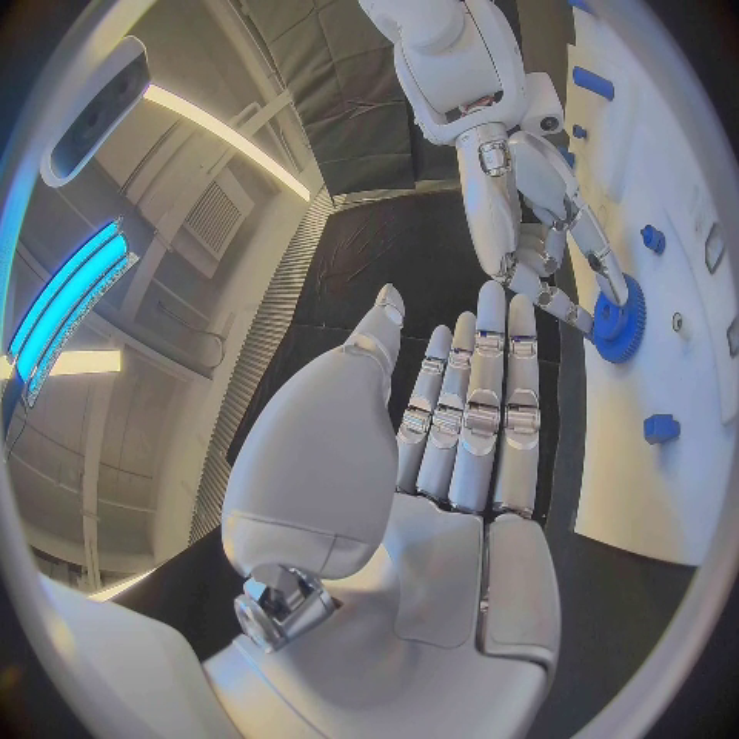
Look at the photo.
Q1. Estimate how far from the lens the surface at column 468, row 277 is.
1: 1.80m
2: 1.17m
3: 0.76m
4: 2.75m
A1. 3

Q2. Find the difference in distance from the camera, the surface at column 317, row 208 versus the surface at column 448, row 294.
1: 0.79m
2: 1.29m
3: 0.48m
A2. 1

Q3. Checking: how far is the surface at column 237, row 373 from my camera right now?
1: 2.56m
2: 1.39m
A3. 2

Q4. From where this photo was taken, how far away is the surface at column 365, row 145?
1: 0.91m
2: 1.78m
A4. 1

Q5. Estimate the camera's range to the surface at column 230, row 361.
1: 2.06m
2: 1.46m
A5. 2

